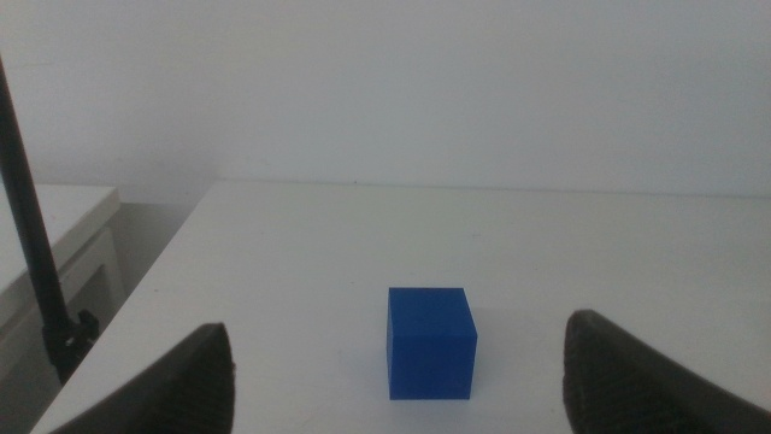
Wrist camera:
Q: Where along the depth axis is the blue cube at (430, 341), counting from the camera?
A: approx. 32.0 cm
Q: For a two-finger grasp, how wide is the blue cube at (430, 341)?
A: approx. 5.2 cm
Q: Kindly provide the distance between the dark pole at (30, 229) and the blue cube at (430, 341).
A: approx. 34.0 cm
